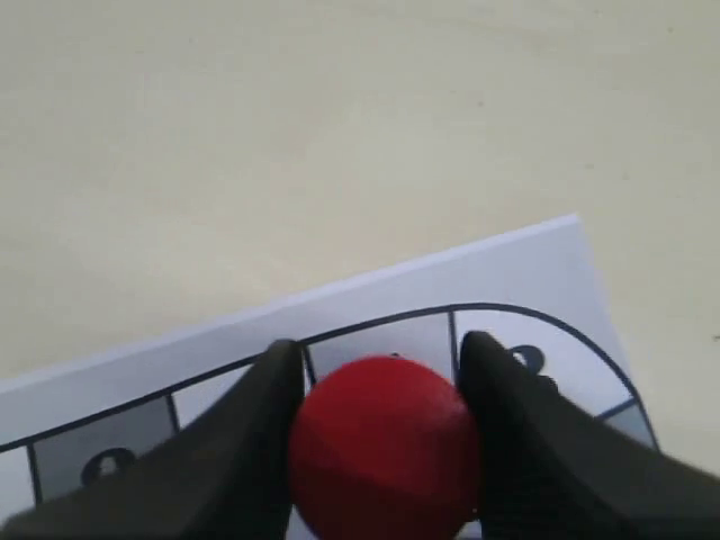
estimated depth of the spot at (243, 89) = 21.1 cm.
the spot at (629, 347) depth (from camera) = 18.6 cm.
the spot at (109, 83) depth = 21.2 cm.
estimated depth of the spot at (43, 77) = 21.2 cm.
